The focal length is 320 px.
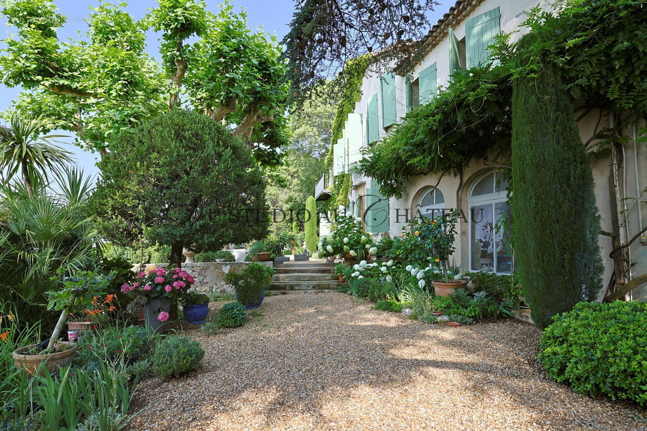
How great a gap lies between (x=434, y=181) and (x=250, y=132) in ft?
19.1

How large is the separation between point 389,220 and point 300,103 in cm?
659

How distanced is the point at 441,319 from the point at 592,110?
12.0 feet

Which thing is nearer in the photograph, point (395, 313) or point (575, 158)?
point (575, 158)

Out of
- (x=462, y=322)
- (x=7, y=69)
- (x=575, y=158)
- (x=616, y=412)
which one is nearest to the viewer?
(x=616, y=412)

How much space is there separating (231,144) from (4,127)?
155 inches

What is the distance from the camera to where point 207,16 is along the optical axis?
28.7 ft

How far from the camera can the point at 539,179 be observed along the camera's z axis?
3787mm

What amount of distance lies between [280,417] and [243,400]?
0.44m

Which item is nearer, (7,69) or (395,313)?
(395,313)

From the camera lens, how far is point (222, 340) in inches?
177

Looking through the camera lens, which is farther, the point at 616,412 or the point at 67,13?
the point at 67,13

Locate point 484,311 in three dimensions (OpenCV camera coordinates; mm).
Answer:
(2606, 1544, 5113)

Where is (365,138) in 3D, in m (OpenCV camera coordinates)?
(1.40, -2.60, 10.64)

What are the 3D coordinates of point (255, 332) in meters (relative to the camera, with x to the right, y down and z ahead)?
(-1.05, 1.79, 4.87)

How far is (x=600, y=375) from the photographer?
252 cm

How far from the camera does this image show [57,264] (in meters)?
4.25

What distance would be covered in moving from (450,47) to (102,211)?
712 cm

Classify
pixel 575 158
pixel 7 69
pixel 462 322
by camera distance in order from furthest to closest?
pixel 7 69
pixel 462 322
pixel 575 158

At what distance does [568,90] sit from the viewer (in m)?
3.90

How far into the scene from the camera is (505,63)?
13.1ft

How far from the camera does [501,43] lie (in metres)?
4.02

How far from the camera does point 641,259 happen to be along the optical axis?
12.6ft
